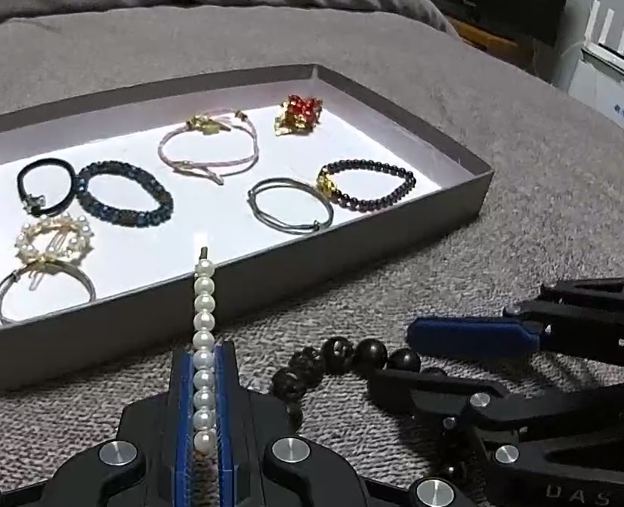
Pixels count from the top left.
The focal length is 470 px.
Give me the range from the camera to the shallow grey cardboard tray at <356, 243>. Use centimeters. 21.9
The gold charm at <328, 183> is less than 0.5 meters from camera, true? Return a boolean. True
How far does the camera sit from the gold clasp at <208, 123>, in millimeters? 326
